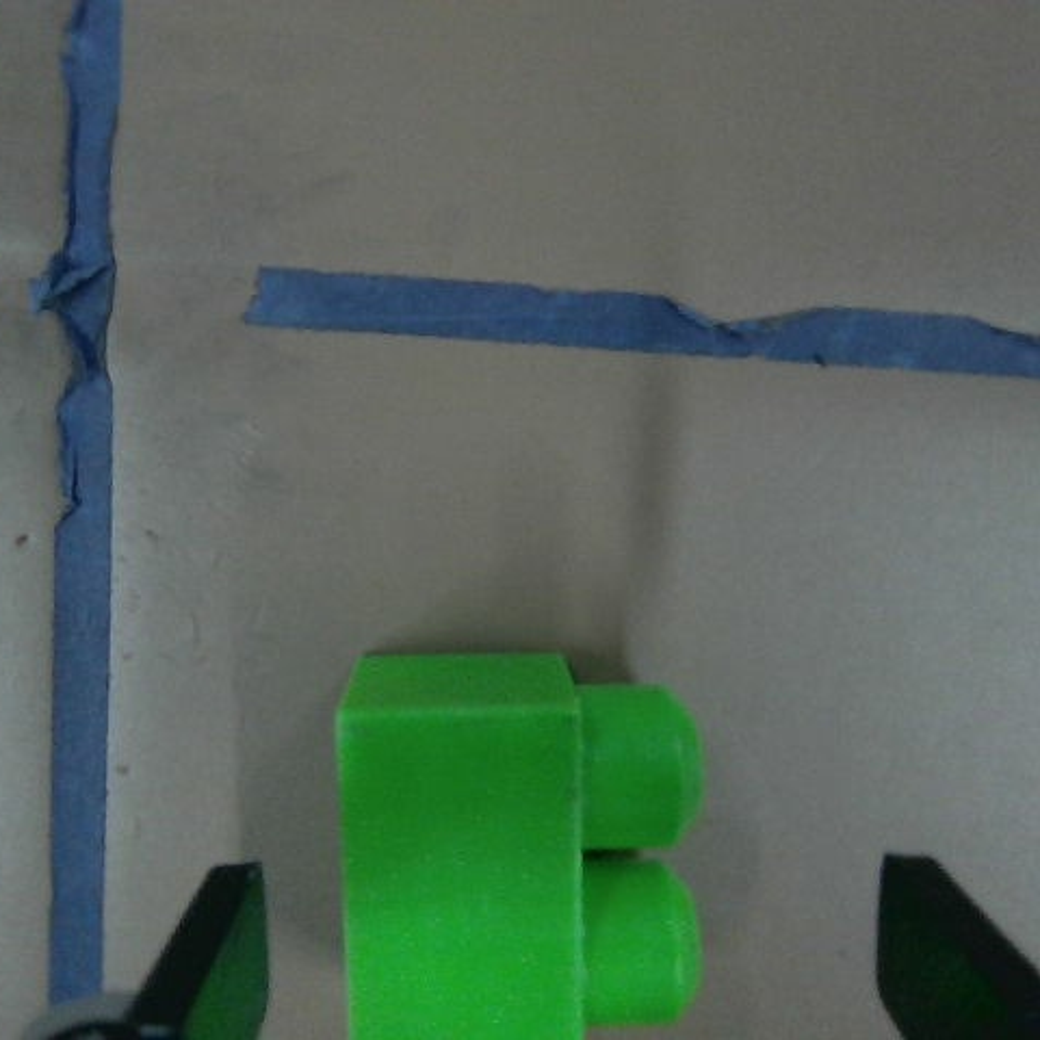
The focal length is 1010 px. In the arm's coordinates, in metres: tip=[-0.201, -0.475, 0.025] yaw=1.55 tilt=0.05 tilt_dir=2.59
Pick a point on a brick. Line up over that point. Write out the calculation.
Brick: at (469, 854)
Going straight down, the gripper lands at: (566, 882)
Offset right in the image ≈ -0.015 m
Offset up in the image ≈ 0.006 m
Image right, in the arm's axes = (cos(yaw), sin(yaw)) = (cos(1.55), sin(1.55)) = (0.021, 1.000)
Image up, in the arm's axes = (-sin(yaw), cos(yaw)) = (-1.000, 0.021)
Move = offset right · image right + offset up · image up = -0.015 · (0.021, 1.000) + 0.006 · (-1.000, 0.021) = (-0.006, -0.015) m
Target = tip + move = (-0.201, -0.475) + (-0.006, -0.015) = (-0.207, -0.490) m
Length of the move = √((-0.006)² + (-0.015)²) = 0.016 m
Lined up before the move (within 0.02 m)? 0.016 < 0.02, so yes
